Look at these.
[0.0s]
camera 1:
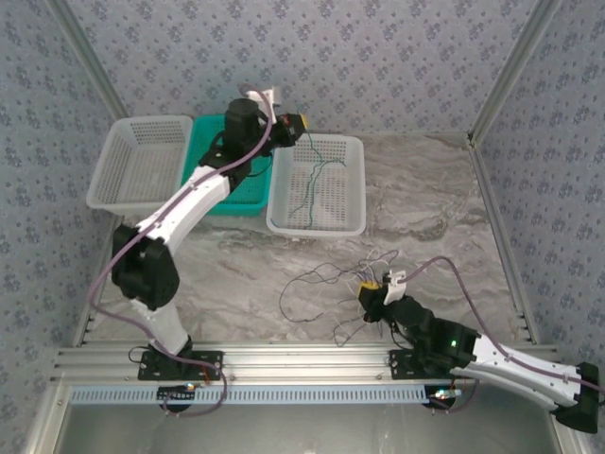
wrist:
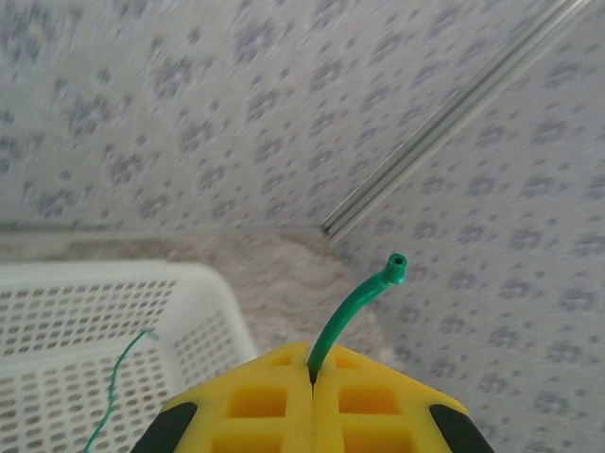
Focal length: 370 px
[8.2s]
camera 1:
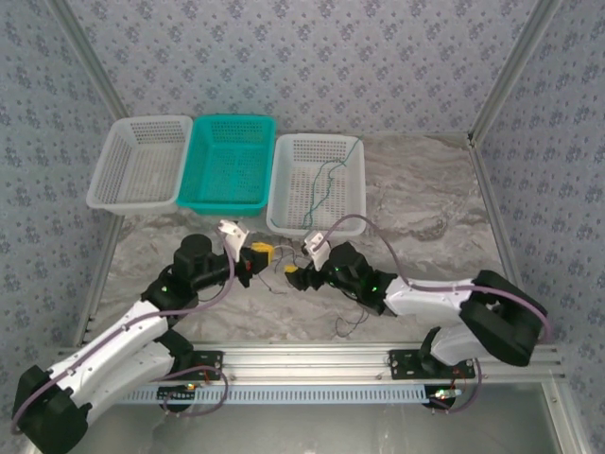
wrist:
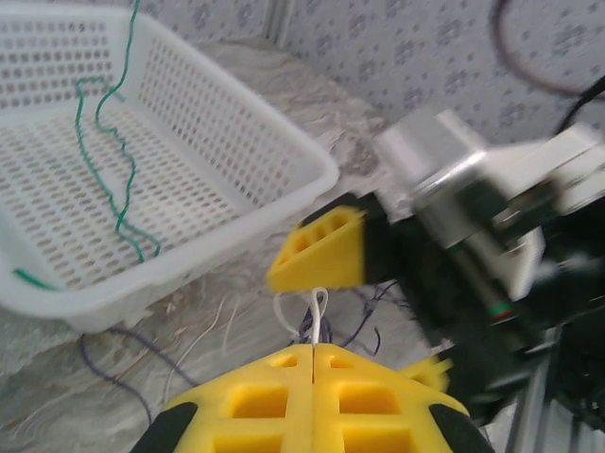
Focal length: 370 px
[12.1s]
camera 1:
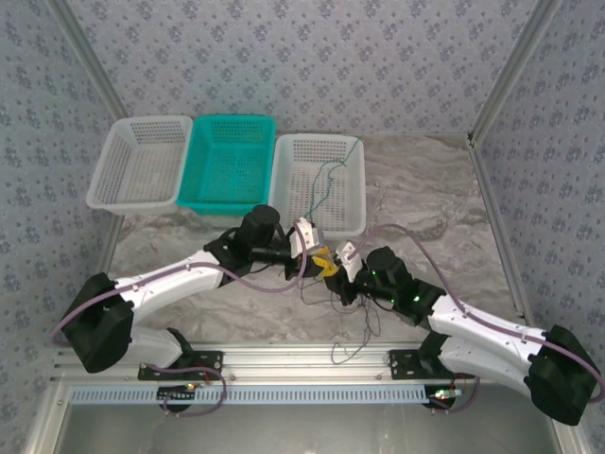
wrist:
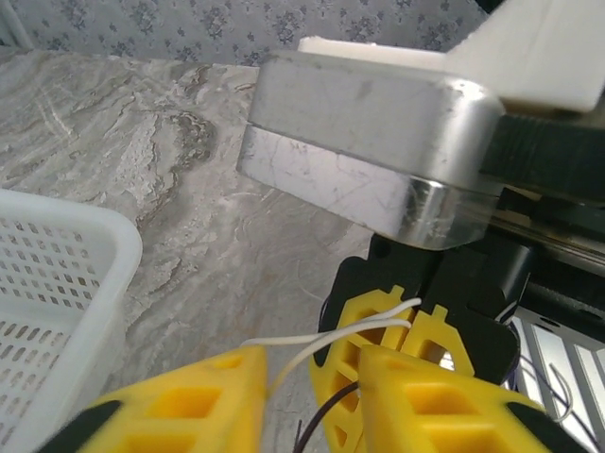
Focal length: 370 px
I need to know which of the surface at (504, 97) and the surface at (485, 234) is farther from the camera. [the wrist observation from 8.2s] the surface at (504, 97)
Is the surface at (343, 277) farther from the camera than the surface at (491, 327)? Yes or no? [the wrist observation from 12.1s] yes
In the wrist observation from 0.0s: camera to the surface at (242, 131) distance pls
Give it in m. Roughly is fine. 0.47 m
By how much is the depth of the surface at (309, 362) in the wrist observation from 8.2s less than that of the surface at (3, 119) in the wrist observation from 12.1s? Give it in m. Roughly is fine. 0.38 m
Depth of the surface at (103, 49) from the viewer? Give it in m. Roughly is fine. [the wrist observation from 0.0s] 0.30 m
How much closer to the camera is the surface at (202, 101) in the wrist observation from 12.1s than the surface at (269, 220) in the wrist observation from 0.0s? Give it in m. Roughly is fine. 0.21 m
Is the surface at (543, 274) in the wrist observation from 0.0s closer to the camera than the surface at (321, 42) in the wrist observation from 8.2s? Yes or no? yes
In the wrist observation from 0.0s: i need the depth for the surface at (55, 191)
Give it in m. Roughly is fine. 0.40 m
